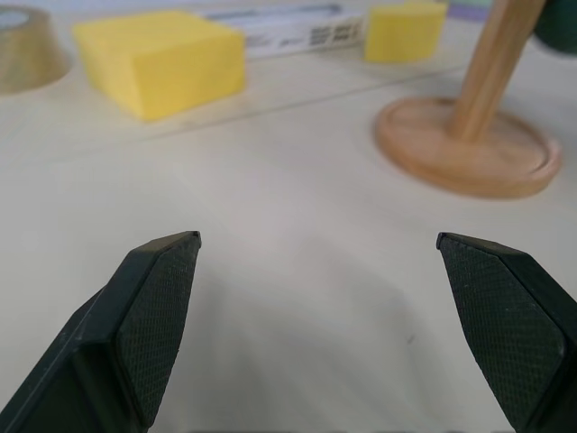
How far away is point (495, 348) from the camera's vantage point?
75 mm

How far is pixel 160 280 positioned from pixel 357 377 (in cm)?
8.2

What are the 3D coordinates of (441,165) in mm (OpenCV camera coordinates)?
(93, -32, 216)

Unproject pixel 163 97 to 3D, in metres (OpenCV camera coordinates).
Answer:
(-0.088, -0.084, 0.247)

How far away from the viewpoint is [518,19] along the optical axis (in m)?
0.182

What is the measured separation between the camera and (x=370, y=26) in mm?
355

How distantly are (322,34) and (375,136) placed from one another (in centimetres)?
18.5

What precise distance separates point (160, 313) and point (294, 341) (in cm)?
6.8

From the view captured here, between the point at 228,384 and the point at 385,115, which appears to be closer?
the point at 228,384

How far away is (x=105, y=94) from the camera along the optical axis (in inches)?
10.89

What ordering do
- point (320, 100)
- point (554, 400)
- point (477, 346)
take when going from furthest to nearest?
point (320, 100) > point (477, 346) > point (554, 400)

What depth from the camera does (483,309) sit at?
3.14 inches

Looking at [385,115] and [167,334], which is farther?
[385,115]

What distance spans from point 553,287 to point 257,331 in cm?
9.3

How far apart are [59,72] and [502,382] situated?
0.366m

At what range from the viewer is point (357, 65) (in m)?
0.363

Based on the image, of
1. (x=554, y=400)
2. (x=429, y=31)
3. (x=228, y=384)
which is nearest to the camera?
(x=554, y=400)

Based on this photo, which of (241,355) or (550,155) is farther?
(550,155)

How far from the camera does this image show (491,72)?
0.669 feet

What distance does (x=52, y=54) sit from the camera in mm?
292

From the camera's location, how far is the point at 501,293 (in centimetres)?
7.3

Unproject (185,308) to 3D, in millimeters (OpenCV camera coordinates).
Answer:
(-26, 23, 91)

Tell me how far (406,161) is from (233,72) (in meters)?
0.151
